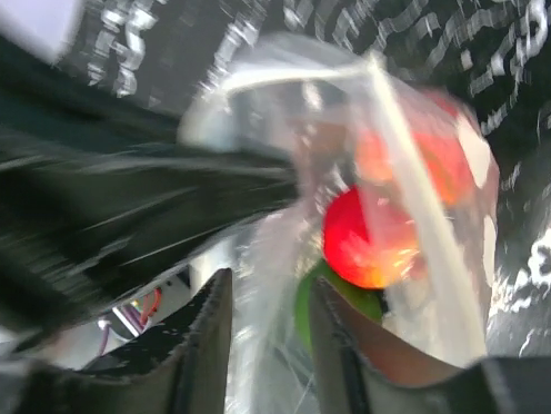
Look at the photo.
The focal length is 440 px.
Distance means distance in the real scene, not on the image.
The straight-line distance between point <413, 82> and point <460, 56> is 3.6 cm.
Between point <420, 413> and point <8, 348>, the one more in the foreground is point <420, 413>.
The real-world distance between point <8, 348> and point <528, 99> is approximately 32.4 cm.
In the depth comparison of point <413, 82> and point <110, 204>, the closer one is point <110, 204>.
